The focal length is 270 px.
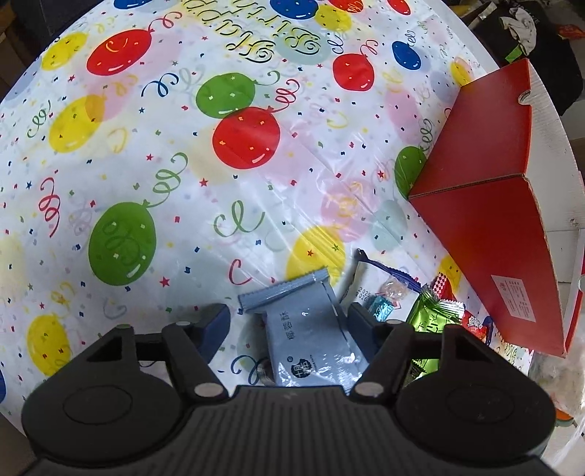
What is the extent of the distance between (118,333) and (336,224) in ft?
0.492

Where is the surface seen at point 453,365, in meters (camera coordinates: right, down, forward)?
(0.047, 0.035, 0.062)

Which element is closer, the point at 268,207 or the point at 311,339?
the point at 311,339

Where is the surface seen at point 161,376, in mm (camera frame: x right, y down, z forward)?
(-81, 83, 145)

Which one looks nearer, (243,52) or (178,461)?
(178,461)

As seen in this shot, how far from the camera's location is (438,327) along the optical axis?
0.186 metres

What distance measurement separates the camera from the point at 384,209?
0.202 m

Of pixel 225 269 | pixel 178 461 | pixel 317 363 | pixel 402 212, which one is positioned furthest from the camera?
pixel 402 212

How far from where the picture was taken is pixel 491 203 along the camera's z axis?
14.2 centimetres

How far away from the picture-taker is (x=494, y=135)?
152 millimetres

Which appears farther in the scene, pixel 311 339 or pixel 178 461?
pixel 311 339

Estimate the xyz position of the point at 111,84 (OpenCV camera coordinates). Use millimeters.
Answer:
(-125, -112, 137)

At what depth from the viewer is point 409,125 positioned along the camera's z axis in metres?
0.215

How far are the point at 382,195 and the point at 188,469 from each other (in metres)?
0.206

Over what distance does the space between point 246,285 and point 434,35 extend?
0.382 m

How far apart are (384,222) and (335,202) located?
45 millimetres

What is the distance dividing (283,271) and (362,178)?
0.091 metres

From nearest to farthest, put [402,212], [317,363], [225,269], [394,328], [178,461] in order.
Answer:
[178,461] → [394,328] → [317,363] → [225,269] → [402,212]

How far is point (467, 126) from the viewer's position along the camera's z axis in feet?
0.638

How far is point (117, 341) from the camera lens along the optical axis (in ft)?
0.264

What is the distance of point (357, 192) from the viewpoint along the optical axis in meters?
0.195

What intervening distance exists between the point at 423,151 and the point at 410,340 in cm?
19.7

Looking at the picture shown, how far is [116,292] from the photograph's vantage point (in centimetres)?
14.2
